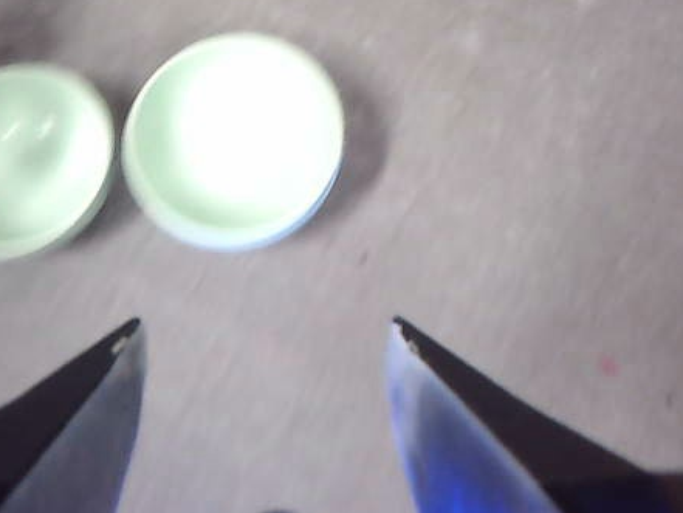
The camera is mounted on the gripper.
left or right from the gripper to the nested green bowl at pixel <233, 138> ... left
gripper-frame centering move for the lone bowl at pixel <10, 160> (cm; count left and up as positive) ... (19.0, -8.7)
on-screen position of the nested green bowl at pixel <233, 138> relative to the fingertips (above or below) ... above
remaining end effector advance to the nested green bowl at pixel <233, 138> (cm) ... 36.8
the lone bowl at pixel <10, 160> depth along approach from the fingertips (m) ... 0.379
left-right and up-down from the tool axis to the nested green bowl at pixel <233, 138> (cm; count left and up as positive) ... (2.4, -6.7)
